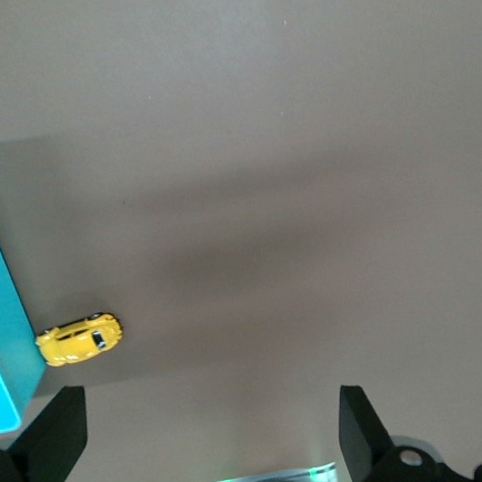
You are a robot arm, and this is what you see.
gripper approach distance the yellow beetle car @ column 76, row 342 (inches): 14.5
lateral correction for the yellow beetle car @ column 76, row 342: left
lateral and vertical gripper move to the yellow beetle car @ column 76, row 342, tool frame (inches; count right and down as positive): -7.8, 4.4
